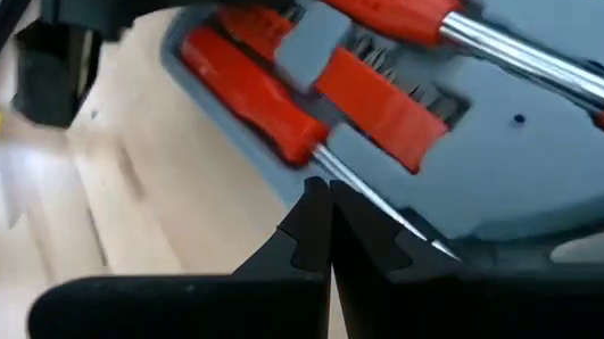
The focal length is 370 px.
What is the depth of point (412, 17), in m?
0.122
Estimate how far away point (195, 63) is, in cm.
17.2
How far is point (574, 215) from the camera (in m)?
0.092
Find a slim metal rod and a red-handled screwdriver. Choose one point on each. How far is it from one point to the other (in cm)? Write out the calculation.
Slim metal rod: at (590, 90), depth ≈ 9.5 cm
Red-handled screwdriver: at (247, 89), depth ≈ 15.3 cm
Gap across the image ≈ 9.8 cm
Depth gap = 15.3 − 9.5 = 5.8 cm
Distance = √(gap across the image² + depth gap²) = √(9.8² + 5.8²) = 11.4 cm
